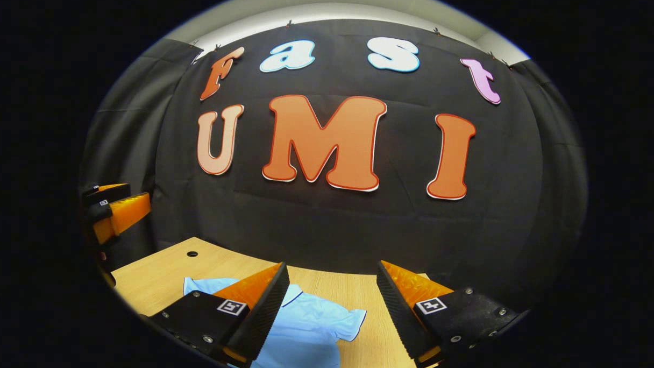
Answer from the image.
[request] Are the camera and the spot at pixel (453, 271) separated by more than 0.9 m? True or false?
[reply] false
[request] Camera-to-spot at pixel (411, 179) range (meters)? Leave out the unit.
[reply] 0.457
[request] What is the depth value of the spot at pixel (343, 267) (meters)? Leave out the unit.
[reply] 0.545
